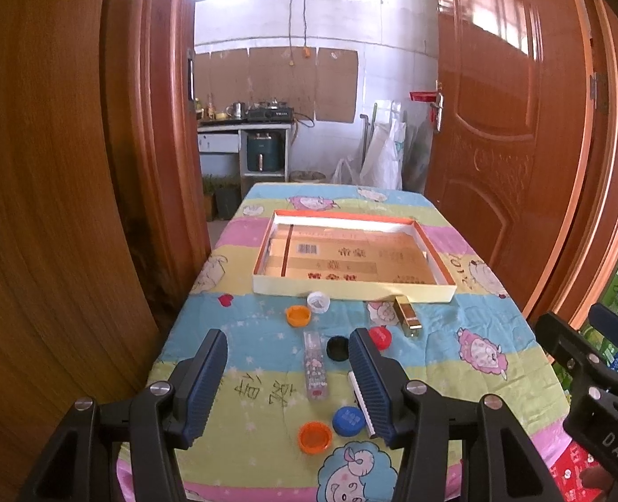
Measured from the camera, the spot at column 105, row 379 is 19.0 cm away.
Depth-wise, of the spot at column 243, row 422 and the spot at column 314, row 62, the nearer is the spot at column 243, row 422.
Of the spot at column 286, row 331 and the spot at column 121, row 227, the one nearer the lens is the spot at column 121, row 227.
